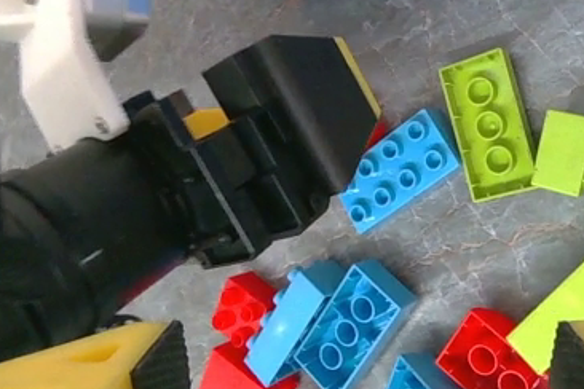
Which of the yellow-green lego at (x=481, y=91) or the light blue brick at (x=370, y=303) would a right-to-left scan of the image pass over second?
The light blue brick

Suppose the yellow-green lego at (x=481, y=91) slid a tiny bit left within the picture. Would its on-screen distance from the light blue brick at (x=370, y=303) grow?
No

